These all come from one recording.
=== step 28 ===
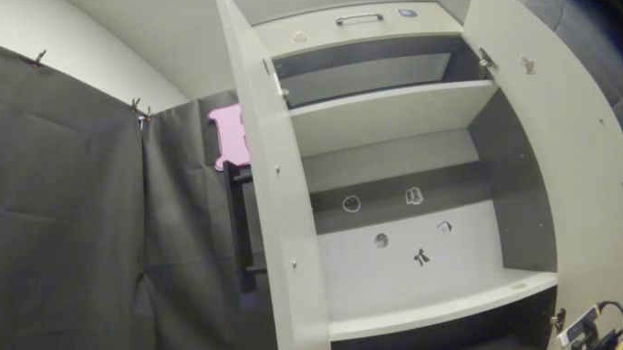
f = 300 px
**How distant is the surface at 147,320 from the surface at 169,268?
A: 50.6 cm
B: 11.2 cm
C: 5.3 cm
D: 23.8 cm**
D

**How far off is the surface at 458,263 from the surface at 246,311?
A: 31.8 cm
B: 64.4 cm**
B

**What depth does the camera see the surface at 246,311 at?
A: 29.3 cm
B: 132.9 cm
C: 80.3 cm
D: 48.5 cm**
C

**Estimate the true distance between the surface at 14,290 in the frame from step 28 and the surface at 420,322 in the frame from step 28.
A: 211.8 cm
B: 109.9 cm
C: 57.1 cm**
B

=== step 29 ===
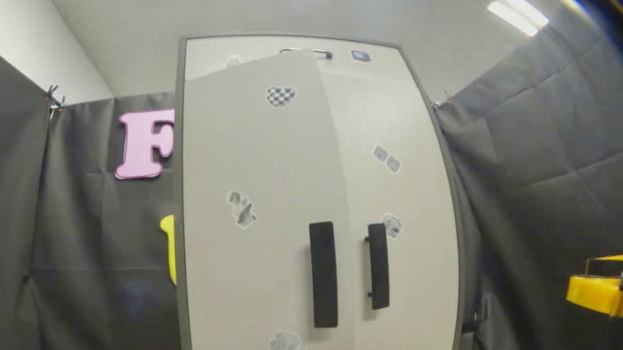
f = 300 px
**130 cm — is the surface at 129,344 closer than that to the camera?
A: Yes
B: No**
A

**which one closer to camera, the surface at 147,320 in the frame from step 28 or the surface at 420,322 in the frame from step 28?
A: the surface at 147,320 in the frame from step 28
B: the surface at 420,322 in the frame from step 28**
B

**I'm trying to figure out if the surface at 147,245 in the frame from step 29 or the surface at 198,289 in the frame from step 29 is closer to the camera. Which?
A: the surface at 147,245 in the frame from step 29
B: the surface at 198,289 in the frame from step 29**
B

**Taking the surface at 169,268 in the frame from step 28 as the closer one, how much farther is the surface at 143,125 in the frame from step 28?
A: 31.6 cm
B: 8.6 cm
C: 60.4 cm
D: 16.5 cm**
A

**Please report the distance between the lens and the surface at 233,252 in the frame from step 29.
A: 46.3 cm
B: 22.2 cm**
A

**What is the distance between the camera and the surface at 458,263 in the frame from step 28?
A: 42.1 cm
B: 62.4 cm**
B

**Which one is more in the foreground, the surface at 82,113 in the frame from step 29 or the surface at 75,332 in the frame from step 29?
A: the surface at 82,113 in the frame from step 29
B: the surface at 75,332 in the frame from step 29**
B

